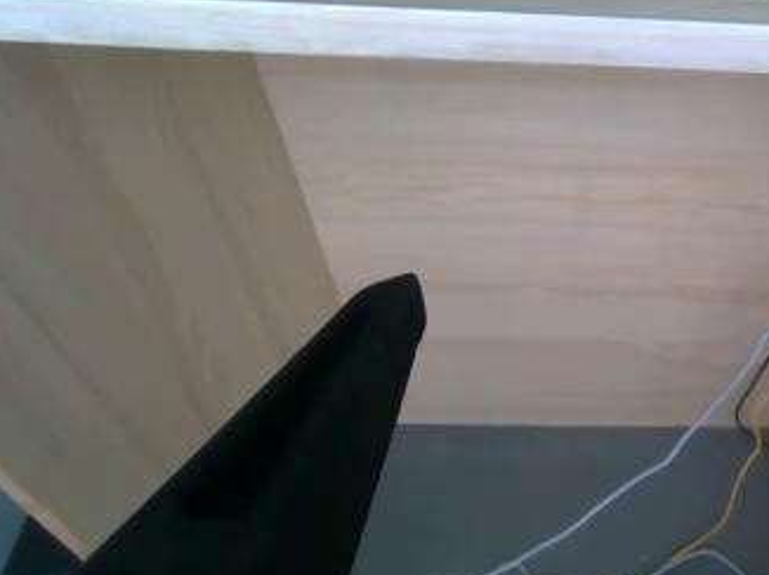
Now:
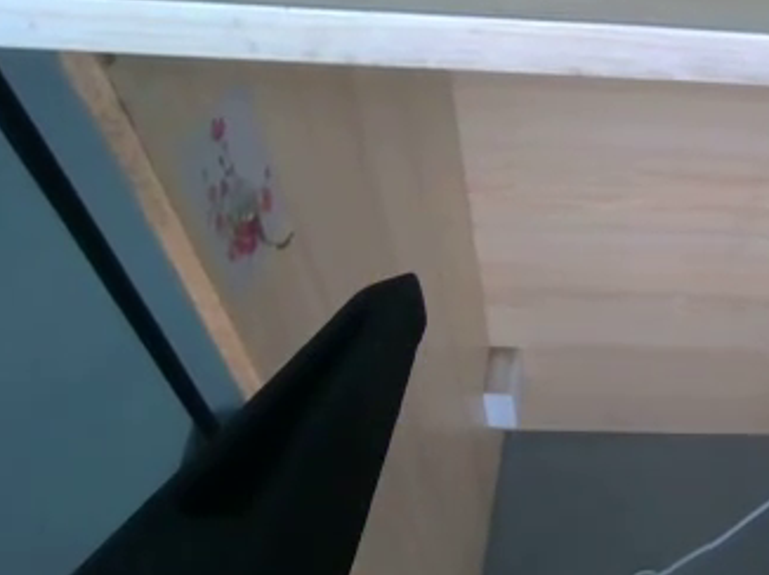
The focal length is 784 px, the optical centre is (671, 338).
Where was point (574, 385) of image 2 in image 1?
[445, 377]
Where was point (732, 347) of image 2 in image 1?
[595, 338]
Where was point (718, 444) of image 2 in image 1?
[596, 436]
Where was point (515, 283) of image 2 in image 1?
[365, 275]
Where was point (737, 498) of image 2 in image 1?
[609, 489]
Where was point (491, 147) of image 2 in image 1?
[311, 138]
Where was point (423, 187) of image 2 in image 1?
[207, 174]
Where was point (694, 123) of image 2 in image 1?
[507, 111]
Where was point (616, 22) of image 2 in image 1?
out of view
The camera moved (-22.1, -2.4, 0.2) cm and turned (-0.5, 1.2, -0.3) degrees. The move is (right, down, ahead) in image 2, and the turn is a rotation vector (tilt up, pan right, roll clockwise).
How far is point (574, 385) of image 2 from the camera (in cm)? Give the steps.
In image 1: (445, 377)
Lens distortion: small
Corrected for the turn = (445, 377) rotated by (0.5, -1.2, 0.3) degrees = (427, 369)
Parallax in x = 427 - 574 = -147 px
Pixels from centre = 427 - 671 = -244 px
Depth = (focal length × move right - pixels from centre × move ahead) / parallax = (784 × (-22.1) - (-244) × 0.2) / (-147) = (-17326.4 - (-48.8)) / (-147) = -17277.6 / (-147) = 117.5 cm
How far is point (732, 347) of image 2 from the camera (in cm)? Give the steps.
In image 1: (595, 338)
Lens distortion: small
Corrected for the turn = (595, 338) rotated by (0.5, -1.2, 0.3) degrees = (578, 331)
Parallax in x = 578 - 732 = -154 px
Pixels from centre = 578 - 671 = -93 px
Depth = (focal length × move right - pixels from centre × move ahead) / parallax = (784 × (-22.1) - (-93) × 0.2) / (-154) = (-17326.4 - (-18.6)) / (-154) = -17307.8 / (-154) = 112.4 cm
